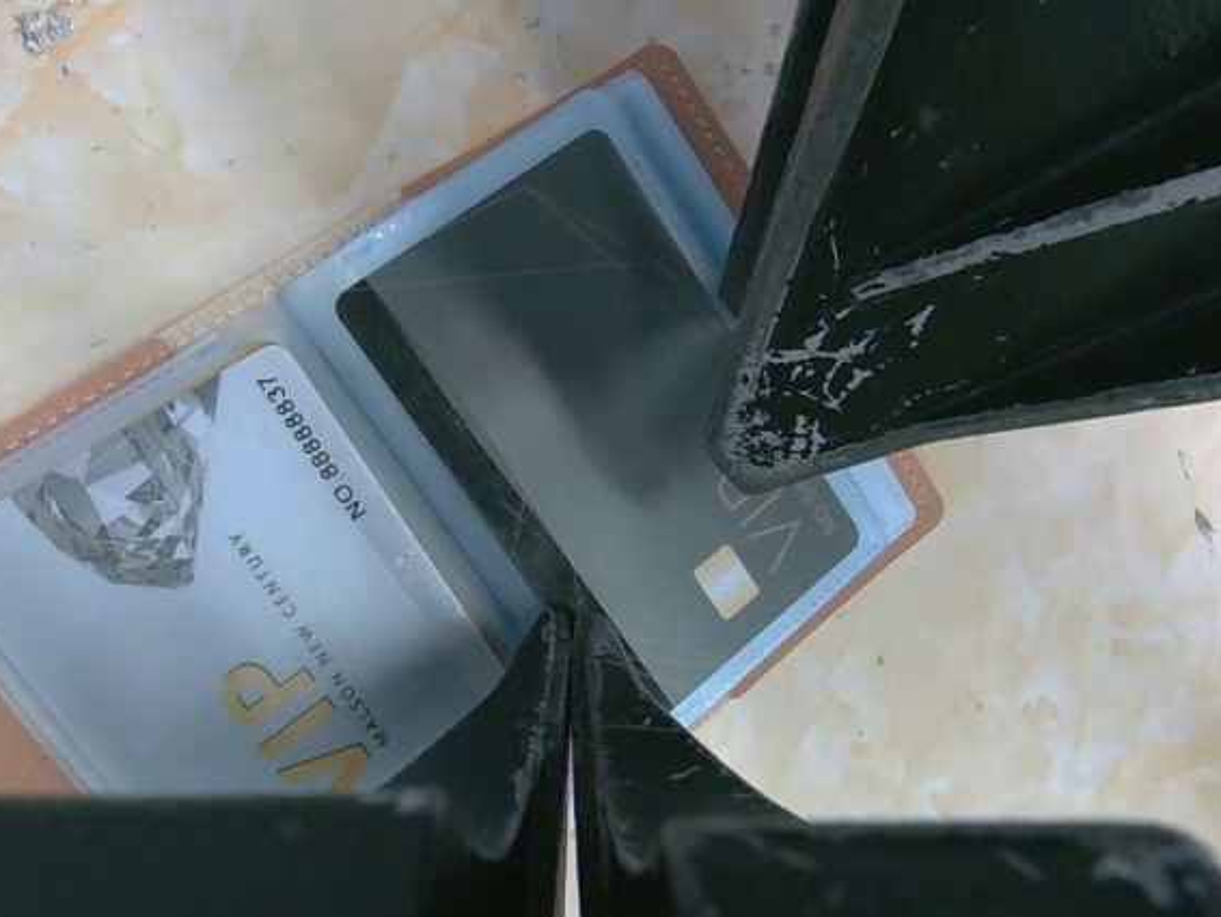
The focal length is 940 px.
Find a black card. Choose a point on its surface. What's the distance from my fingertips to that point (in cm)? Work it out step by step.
Where the fingertips would meet: at (571, 639), depth ≈ 14.9 cm
Black card: at (540, 324), depth ≈ 15.0 cm
Forward = object depth - fingertip depth = 15.0 - 14.9 = 0.1 cm
Right of the fingertips ≈ -0.5 cm
Down from the fingertips ≈ -5.0 cm
Total distance = sqrt(forward^2 + right^2 + down^2) = sqrt(0.1^2 + (-0.5)^2 + (-5.0)^2) = 5.0 cm
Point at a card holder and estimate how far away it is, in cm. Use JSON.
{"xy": [197, 594], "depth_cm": 13.1}
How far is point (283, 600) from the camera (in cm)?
13.5
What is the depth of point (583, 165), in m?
0.15
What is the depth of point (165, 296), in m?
0.14
